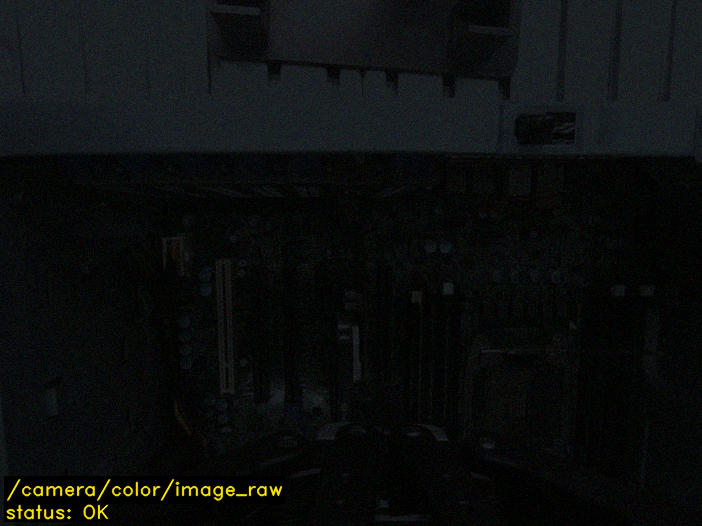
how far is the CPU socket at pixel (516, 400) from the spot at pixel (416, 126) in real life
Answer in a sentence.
That's roughly 23.7 centimeters.
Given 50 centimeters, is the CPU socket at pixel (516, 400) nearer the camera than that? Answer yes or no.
Yes.
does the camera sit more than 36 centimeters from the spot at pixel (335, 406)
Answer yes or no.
No.
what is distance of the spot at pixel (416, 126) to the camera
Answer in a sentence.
The camera is 13.1 centimeters from the spot at pixel (416, 126).
